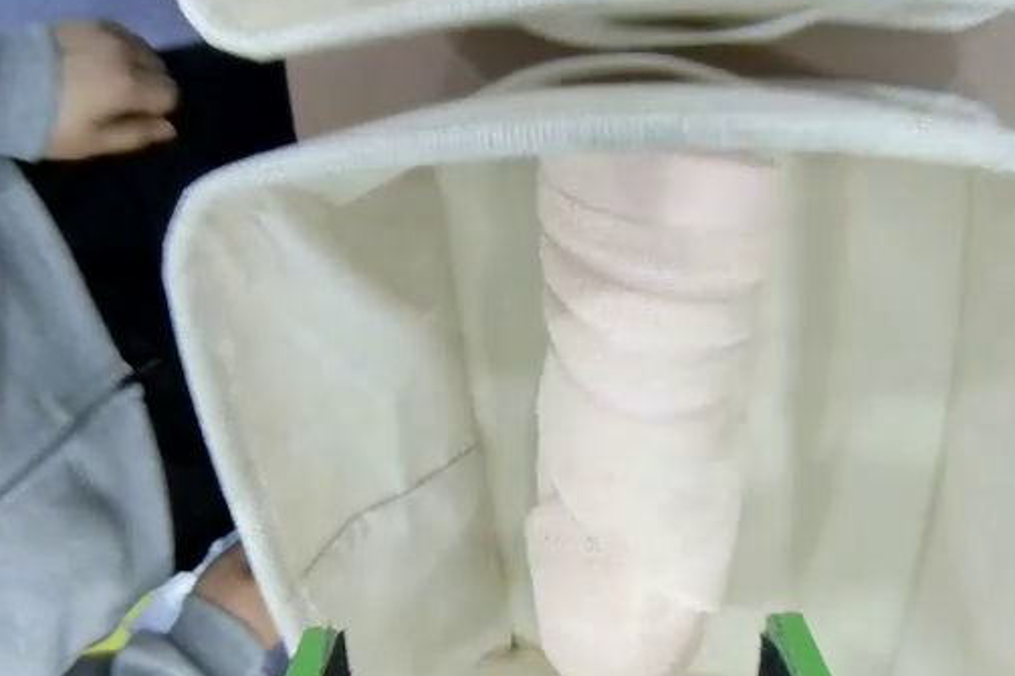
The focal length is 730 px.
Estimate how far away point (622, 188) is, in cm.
18.0
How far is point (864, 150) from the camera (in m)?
0.106
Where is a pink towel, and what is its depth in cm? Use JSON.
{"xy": [658, 241], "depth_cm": 18.4}
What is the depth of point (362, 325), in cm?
23.5
